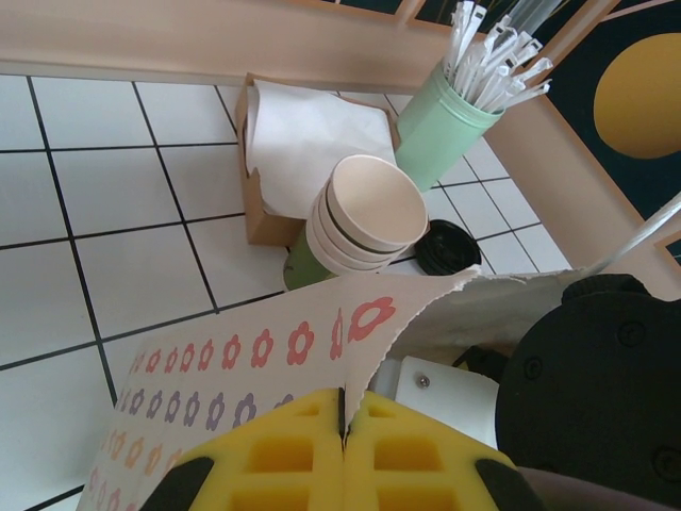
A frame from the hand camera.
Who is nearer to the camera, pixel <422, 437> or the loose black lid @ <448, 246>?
pixel <422, 437>
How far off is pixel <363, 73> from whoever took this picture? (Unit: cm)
71 centimeters
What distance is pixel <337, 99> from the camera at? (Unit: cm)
55 centimeters
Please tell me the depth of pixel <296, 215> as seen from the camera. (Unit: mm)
422 millimeters
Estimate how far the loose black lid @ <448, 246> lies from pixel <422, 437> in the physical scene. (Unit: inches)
20 inches
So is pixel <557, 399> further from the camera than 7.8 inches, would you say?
no
